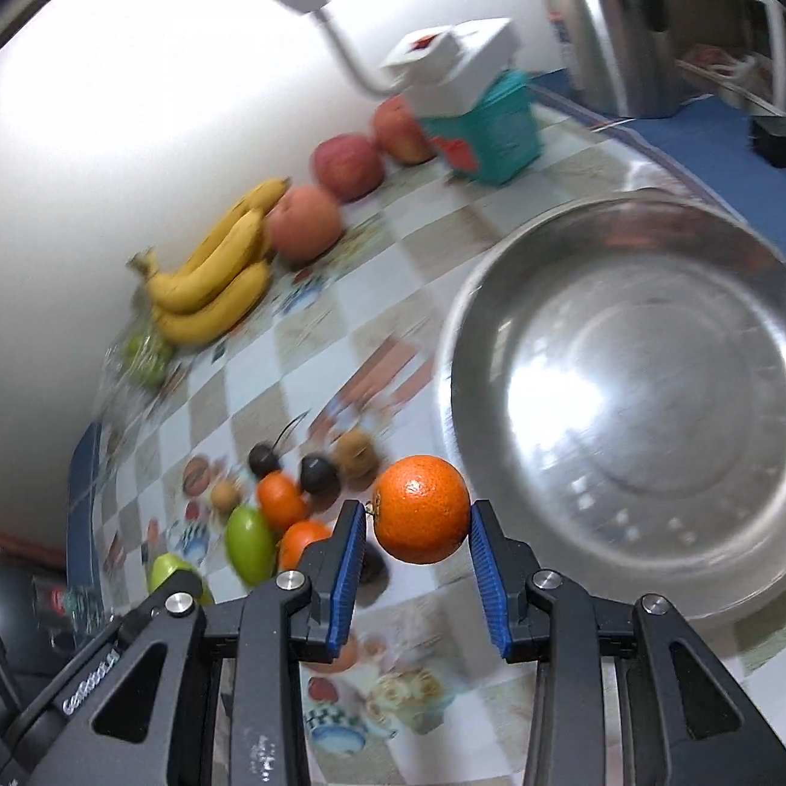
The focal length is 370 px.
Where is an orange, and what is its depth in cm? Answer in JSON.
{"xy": [419, 500], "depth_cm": 11.3}
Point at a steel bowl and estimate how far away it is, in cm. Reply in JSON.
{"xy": [644, 396], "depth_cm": 16.8}
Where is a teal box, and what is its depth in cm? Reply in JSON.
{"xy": [493, 140], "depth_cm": 21.8}
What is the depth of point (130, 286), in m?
0.394
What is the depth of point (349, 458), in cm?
20.9
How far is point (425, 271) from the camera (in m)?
0.257
